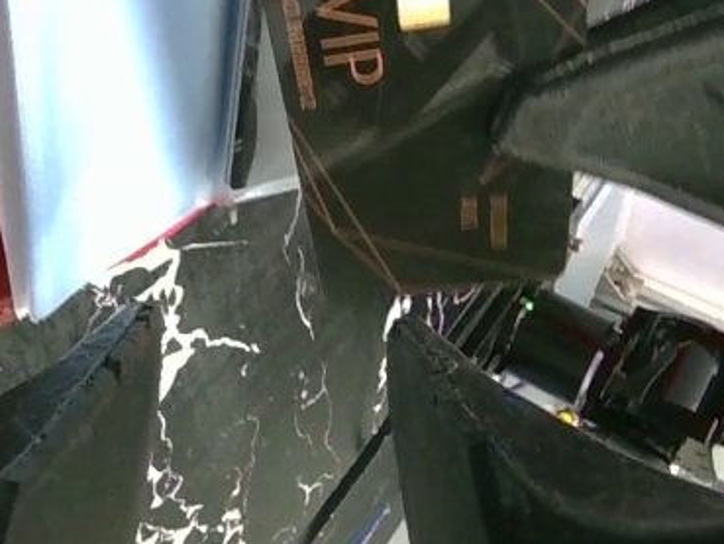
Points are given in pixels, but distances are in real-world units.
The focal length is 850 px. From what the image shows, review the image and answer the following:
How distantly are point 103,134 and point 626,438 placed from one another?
42.5 cm

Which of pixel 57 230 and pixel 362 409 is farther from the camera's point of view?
pixel 362 409

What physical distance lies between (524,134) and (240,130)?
65 millimetres

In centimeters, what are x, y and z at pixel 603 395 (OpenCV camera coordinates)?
(13.8, 7.1, 50.9)

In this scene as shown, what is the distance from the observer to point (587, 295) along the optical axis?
847mm

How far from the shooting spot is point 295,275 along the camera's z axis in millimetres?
281

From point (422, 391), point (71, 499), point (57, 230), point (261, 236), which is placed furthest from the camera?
point (261, 236)

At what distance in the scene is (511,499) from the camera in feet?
0.24

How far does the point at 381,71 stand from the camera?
15.0cm

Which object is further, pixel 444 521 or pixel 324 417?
pixel 324 417

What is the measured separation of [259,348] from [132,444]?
162mm

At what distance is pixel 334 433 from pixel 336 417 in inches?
0.42

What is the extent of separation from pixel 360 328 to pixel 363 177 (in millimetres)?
196

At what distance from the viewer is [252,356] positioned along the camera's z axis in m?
0.28

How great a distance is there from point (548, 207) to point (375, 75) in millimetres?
46

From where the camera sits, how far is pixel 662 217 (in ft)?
2.76

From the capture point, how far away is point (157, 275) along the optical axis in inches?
8.37

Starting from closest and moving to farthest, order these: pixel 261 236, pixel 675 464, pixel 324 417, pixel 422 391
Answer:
1. pixel 422 391
2. pixel 261 236
3. pixel 324 417
4. pixel 675 464

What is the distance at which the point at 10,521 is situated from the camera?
67 millimetres

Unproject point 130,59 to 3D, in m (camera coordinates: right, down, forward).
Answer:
(-0.043, -0.040, 0.153)

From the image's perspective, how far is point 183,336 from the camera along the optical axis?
236 mm

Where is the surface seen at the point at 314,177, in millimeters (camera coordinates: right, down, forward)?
(-9, -18, 165)

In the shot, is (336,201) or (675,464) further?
(675,464)
